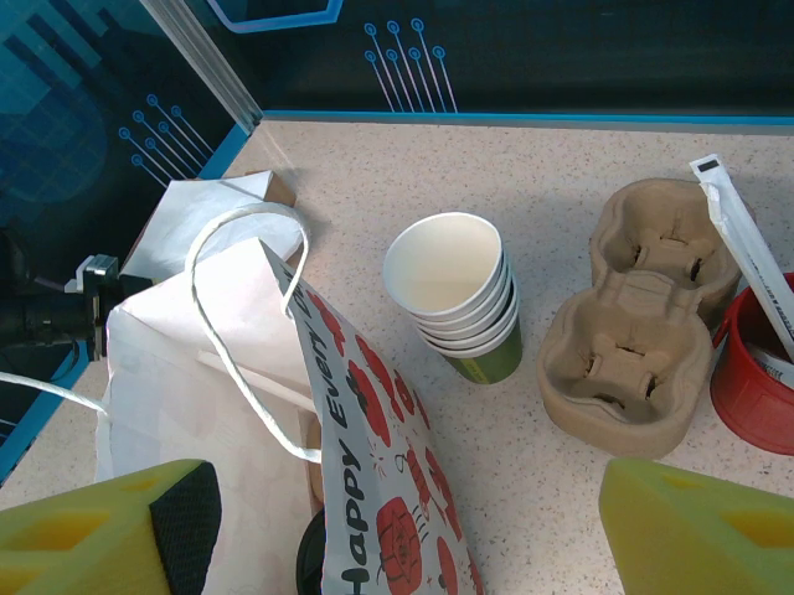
The approach-axis offset between the TCP and the red cup is 20 centimetres.
For alignment with the red cup, the direction of travel is right.
Straight-line range from the fingertips to the brown cardboard carrier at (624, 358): 33 centimetres.
